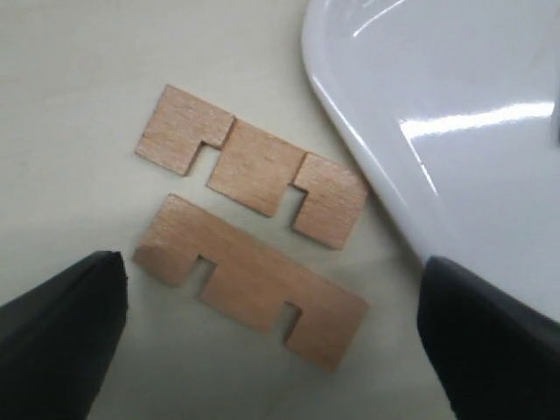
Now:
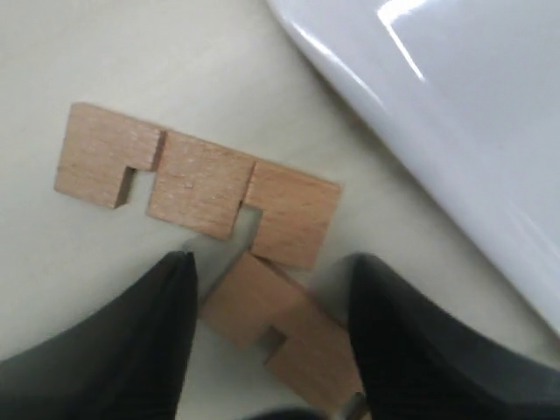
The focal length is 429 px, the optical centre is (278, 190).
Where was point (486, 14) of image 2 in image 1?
[512, 91]
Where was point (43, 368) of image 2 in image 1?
on the gripper
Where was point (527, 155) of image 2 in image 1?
[521, 201]
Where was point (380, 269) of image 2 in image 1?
on the gripper
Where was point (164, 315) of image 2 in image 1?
on the gripper
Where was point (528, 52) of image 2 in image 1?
[535, 125]
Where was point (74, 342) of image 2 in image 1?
on the gripper
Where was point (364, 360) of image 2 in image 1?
on the gripper
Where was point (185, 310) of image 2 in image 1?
on the gripper
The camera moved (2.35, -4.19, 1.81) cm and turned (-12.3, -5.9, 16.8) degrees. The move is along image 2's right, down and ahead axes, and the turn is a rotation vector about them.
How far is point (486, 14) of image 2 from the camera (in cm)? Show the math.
Match in image 1: (512, 91)
Lens distortion: small
Without the rotation = (512, 91) rotated by (12.3, 5.9, -16.8) degrees = (539, -106)
Parallax in y = -106 - 14 = -120 px
Pixels from centre = -106 - 190 = -296 px
Depth = (focal length * move down - pixels from centre * move ahead) / parallax = (429 * (-4.19) - (-296) * 1.81) / (-120) = (-1797.51 - (-535.76)) / (-120) = -1261.75 / (-120) = 10.5 cm
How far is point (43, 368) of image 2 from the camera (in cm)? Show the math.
Match in image 1: it moves with the camera, so can't triangulate
Depth ~ 6.1 cm
